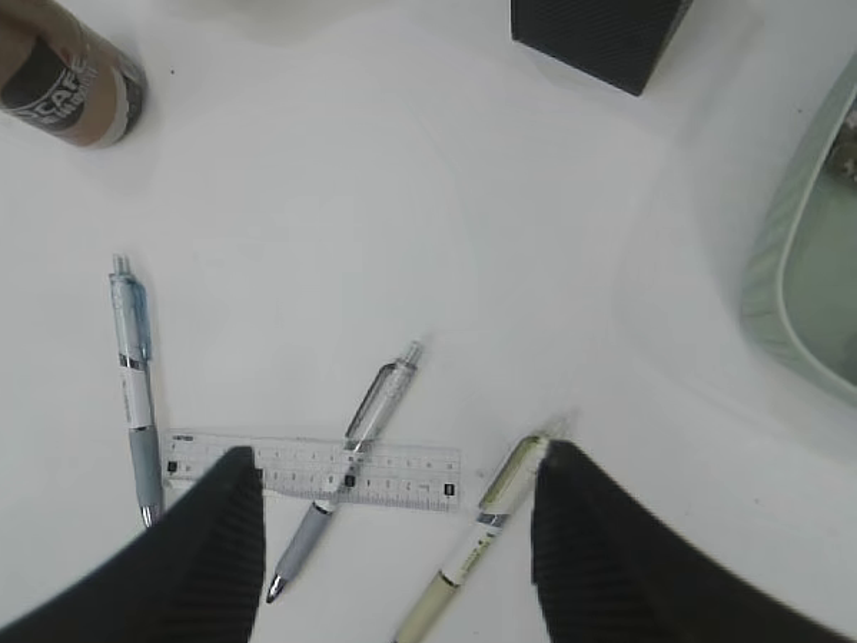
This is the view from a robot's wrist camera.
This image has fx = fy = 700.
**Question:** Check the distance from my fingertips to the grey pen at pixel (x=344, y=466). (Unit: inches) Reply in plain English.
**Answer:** The gap is 9.1 inches.

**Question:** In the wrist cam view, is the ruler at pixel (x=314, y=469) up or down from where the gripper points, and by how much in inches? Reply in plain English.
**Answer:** That's 5.6 inches down, gripper frame.

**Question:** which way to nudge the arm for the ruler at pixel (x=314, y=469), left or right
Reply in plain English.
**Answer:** left

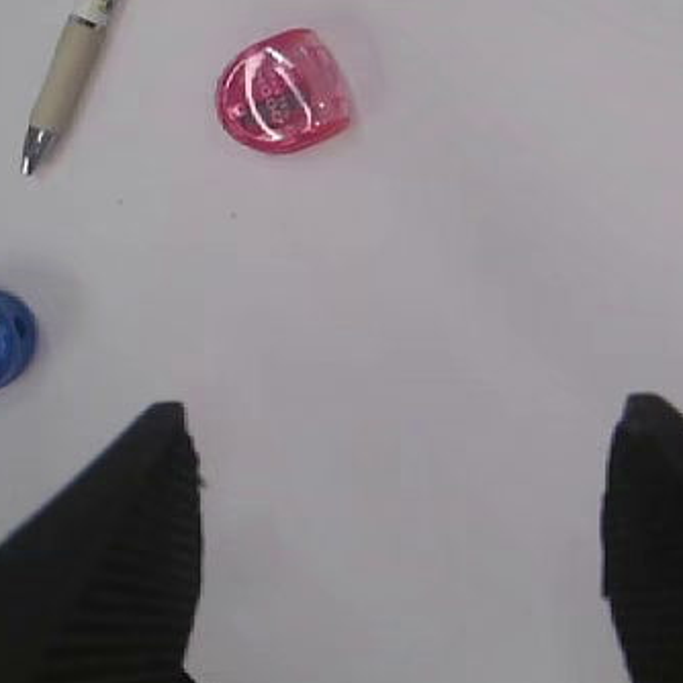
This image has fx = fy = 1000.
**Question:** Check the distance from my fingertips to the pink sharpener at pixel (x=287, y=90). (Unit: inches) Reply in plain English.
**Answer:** The gap is 8.5 inches.

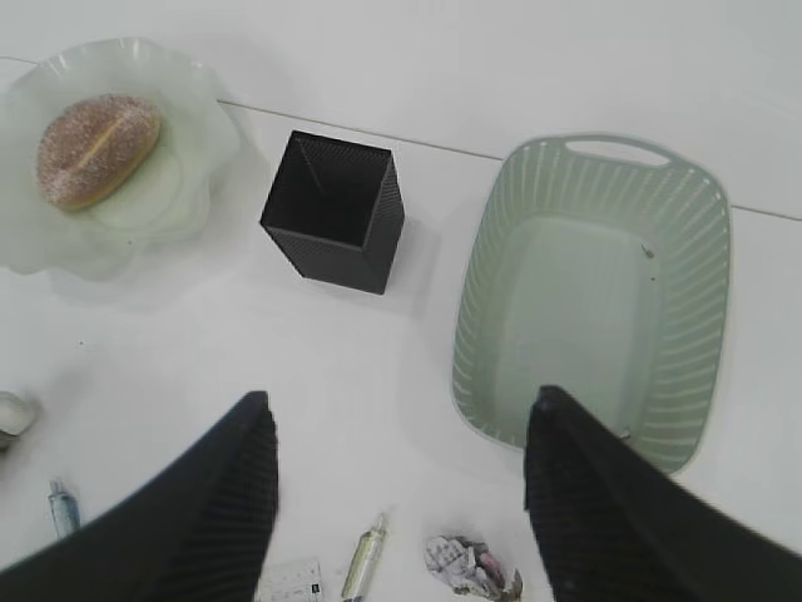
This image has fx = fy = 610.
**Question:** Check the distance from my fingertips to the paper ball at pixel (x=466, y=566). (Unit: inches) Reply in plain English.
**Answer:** The gap is 13.6 inches.

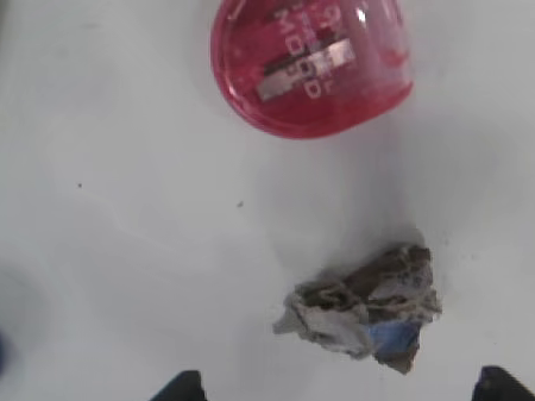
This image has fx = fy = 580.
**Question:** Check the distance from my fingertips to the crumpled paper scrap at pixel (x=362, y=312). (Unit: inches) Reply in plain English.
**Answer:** The gap is 0.8 inches.

